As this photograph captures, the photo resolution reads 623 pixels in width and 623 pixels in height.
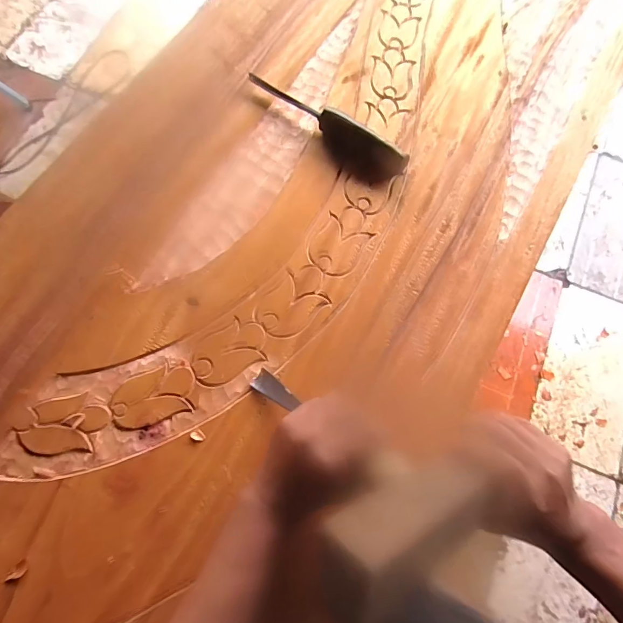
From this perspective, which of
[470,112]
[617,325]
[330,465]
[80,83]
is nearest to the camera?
[330,465]

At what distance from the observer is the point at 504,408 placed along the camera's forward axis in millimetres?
1342

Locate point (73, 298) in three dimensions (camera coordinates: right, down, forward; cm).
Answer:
(-27.7, -1.5, 47.5)

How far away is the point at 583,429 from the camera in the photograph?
52.39 inches

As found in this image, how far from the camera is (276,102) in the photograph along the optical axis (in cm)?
56.1

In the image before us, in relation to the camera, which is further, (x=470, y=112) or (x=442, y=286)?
(x=470, y=112)

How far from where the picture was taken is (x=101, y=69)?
1.74 metres

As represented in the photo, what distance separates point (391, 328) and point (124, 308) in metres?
0.31

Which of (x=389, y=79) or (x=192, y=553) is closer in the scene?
(x=192, y=553)

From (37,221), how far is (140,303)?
175 mm

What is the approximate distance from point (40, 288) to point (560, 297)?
5.055 ft

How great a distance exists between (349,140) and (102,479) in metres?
0.48

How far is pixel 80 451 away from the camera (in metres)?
0.43

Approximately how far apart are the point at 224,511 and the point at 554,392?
131.8 centimetres

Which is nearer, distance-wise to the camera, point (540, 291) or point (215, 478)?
point (215, 478)

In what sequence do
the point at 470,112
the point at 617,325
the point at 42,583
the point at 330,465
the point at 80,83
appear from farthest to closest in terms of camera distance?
the point at 80,83 → the point at 617,325 → the point at 470,112 → the point at 42,583 → the point at 330,465

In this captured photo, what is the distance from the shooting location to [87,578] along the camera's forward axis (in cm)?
39.0

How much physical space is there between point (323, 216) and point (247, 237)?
0.328 ft

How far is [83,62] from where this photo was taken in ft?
5.67

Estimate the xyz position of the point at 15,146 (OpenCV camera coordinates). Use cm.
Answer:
(-116.9, -65.2, 161.5)

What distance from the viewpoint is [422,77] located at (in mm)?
586

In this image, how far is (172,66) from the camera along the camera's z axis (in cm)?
57.7

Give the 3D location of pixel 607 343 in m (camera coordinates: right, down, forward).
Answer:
(1.029, 0.112, 1.424)
